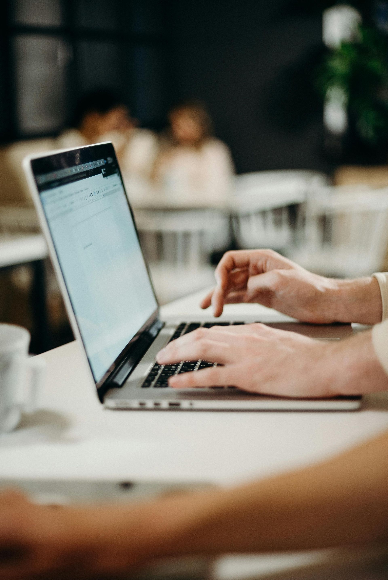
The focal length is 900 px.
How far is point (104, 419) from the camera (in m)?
0.769
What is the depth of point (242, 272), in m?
1.012
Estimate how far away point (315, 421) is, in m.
0.744
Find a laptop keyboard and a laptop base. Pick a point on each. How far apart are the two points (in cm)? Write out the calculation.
Laptop keyboard: pixel (182, 366), depth ~ 83.5 cm
Laptop base: pixel (227, 393), depth ~ 77.8 cm
Offset across the image ~ 4.4 cm
Depth offset = 83.5 - 77.8 = 5.7 cm
Straight-line distance = sqrt(offset across the image**2 + depth offset**2) = sqrt(4.4**2 + 5.7**2) = 7.2 cm
